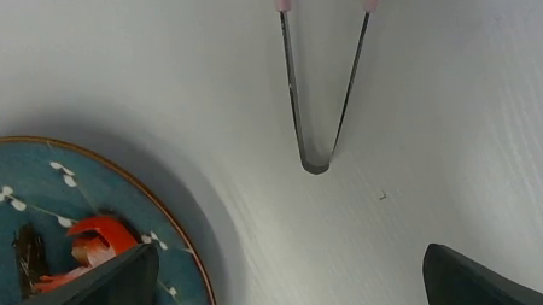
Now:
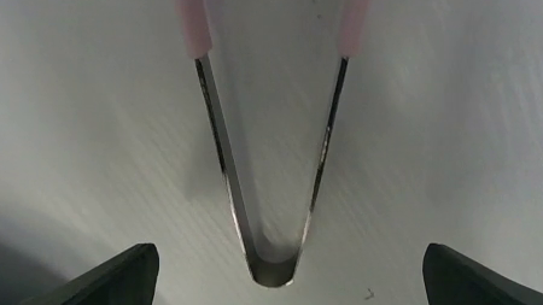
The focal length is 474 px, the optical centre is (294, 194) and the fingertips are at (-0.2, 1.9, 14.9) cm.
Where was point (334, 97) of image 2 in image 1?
[359, 41]
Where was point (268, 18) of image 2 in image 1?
out of view
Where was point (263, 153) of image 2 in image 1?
[316, 83]
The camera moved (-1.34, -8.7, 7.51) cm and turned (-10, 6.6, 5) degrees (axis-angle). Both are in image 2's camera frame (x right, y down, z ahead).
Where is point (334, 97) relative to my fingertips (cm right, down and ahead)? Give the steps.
Match in image 1: (359, 41)
Lens distortion: small
Without the rotation = (359, 41) rotated by (10, -6.6, -5) degrees = (289, -58)
Parallax in y = -58 − 97 = -155 px
Pixels from centre = -58 − 194 = -252 px
Depth = (focal length × move down − pixels from centre × move ahead) / parallax = (474 × (-8.7) − (-252) × 7.51) / (-155) = (-4123.8 − (-1892.52)) / (-155) = -2231.28 / (-155) = 14.4 cm
Right of the camera = (x − centre x) × depth / focal length = (334 − 294) × 14.4 / 474 = 1.2 cm
Down from the camera = (y − centre y) × depth / focal length = (97 − 194) × 14.4 / 474 = -2.9 cm
Offset = (right, down, depth) − fingertips = (1.2, -2.9, 14.4) − (-0.2, 1.9, 14.9) = (1.4, -4.8, -0.5) cm
Between the fingers? no
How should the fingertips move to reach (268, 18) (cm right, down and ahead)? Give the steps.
Match in image 1: out of view, so can't triangulate
Depth ≈ 14.2 cm
Right of the camera = (x − centre x) × depth / focal length = (268 − 294) × 14.2 / 474 = -0.8 cm
Down from the camera = (y − centre y) × depth / focal length = (18 − 194) × 14.2 / 474 = -5.3 cm
Offset = (right, down, depth) − fingertips = (-0.8, -5.3, 14.2) − (-0.2, 1.9, 14.9) = (-0.6, -7.2, -0.7) cm
Between the fingers? no
